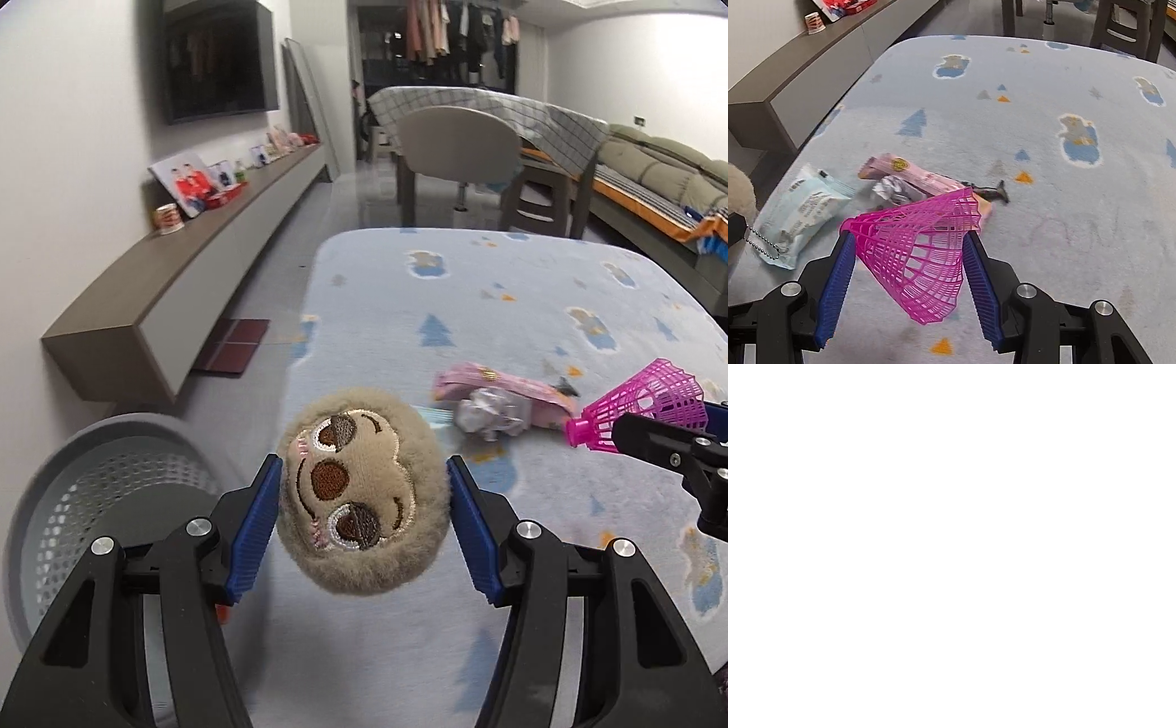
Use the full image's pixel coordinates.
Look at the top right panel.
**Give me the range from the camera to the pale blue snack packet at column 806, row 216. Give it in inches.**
The camera sees the pale blue snack packet at column 806, row 216 at a depth of 8.3 in.

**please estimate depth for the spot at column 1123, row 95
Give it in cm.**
The spot at column 1123, row 95 sits 34.6 cm from the camera.

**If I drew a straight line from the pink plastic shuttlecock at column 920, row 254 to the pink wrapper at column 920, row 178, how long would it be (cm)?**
A straight line from the pink plastic shuttlecock at column 920, row 254 to the pink wrapper at column 920, row 178 would be 10.6 cm long.

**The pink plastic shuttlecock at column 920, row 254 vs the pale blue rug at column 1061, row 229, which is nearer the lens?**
Looking at the pink plastic shuttlecock at column 920, row 254 and the pale blue rug at column 1061, row 229, the camera sits closer to the pink plastic shuttlecock.

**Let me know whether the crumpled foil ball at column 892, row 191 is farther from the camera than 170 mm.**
Yes.

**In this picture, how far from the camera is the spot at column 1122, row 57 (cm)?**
The depth of the spot at column 1122, row 57 is 42.9 cm.

